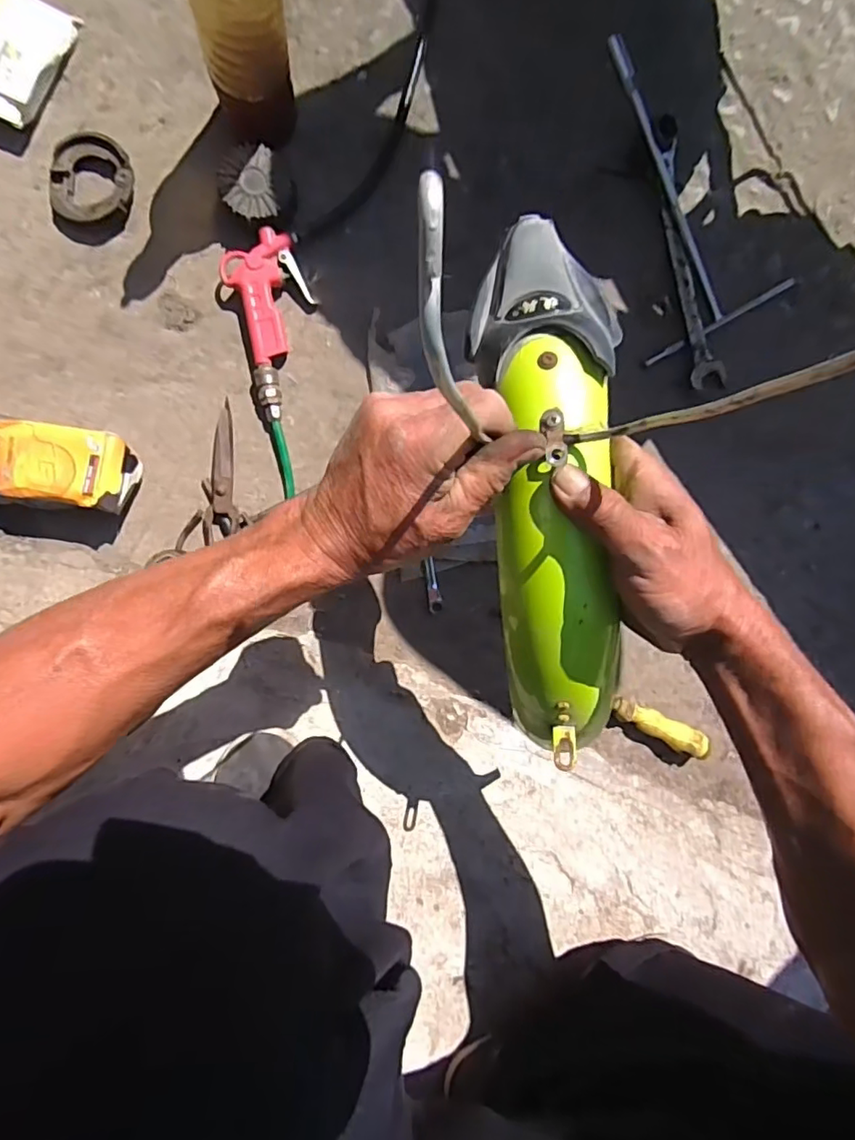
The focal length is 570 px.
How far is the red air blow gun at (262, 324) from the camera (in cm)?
57.1
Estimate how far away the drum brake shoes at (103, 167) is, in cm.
55.6
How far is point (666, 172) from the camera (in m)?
0.55
